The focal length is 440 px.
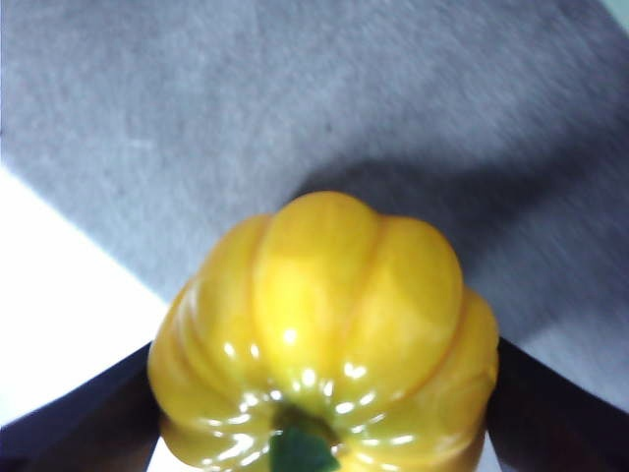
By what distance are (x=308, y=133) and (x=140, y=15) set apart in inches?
2.18

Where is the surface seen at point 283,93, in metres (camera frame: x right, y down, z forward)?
(-0.011, -0.039, 0.123)

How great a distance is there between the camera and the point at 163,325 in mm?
92

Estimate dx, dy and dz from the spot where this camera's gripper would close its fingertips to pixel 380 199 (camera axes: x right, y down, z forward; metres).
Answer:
(0.016, -0.040, 0.006)

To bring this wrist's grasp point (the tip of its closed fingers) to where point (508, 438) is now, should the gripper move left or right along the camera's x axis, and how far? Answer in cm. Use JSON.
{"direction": "right", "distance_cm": 4.0}

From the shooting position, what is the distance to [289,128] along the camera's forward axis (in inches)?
4.97

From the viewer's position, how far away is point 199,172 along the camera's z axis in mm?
137

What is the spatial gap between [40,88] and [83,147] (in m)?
0.021

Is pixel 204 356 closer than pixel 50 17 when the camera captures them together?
Yes

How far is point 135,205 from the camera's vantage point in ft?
0.481

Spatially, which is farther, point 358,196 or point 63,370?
point 63,370

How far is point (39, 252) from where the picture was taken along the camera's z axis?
0.163 metres

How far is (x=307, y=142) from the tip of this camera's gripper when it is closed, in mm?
57

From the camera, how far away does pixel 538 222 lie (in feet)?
0.406

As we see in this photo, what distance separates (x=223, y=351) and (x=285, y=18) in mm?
85

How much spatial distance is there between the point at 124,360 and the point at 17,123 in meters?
0.093

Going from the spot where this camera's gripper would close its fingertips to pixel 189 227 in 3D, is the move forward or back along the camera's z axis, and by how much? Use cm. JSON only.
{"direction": "forward", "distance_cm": 2.3}

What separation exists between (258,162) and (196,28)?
39mm

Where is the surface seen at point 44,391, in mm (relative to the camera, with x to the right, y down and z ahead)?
(-121, 69, 194)

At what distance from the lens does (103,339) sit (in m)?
0.174

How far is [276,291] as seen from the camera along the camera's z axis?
3.14 inches

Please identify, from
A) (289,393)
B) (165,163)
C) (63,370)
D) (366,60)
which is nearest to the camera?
(289,393)

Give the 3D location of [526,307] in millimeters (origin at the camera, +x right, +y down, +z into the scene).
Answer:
(62, 22, 135)

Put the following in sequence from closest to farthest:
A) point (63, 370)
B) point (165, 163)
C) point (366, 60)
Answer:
point (366, 60) → point (165, 163) → point (63, 370)

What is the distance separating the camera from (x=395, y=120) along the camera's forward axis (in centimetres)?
12.0

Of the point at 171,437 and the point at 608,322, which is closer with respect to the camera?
the point at 171,437
